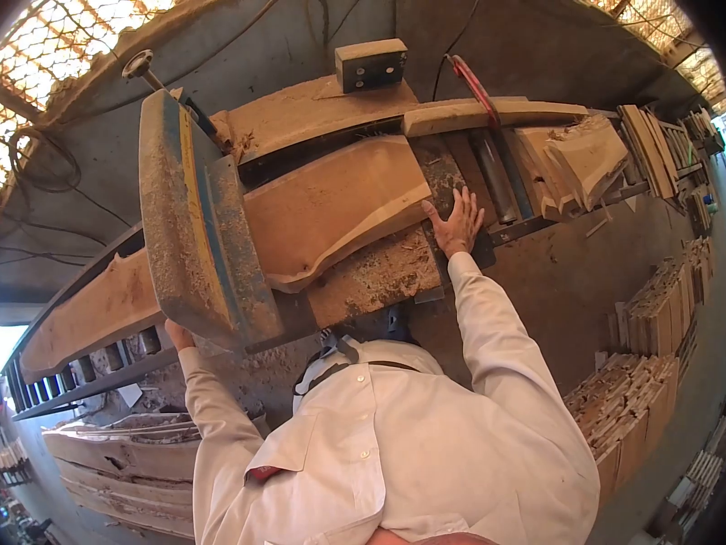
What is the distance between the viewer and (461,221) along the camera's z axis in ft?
1.97

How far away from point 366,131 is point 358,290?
14.92 inches

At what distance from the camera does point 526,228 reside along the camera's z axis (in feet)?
2.25

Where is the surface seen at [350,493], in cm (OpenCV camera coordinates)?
(-0.9, 19.1, 18.5)

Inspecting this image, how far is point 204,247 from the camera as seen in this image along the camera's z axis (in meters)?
0.39

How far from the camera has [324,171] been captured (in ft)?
1.99

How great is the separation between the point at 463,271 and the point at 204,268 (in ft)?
1.55

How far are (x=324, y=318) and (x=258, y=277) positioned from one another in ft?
0.68

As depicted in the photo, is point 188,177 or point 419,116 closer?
point 188,177

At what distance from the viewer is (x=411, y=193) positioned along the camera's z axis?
61.5cm

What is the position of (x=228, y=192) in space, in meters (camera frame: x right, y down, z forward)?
(-0.256, -0.157, 0.475)

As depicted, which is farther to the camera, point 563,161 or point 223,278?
point 563,161

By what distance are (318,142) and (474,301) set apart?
1.84 meters

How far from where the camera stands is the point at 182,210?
0.34 metres

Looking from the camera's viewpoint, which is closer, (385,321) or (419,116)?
(419,116)

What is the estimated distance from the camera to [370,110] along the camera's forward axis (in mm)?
670

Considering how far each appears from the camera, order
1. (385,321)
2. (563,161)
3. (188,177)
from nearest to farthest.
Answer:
(188,177) < (563,161) < (385,321)

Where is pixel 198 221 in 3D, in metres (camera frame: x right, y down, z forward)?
(-0.268, -0.087, 0.393)

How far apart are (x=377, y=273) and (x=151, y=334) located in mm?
670

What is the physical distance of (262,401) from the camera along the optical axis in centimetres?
146.8

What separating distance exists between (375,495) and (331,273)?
0.50m

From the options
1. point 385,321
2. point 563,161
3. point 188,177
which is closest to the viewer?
point 188,177

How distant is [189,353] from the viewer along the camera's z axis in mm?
492
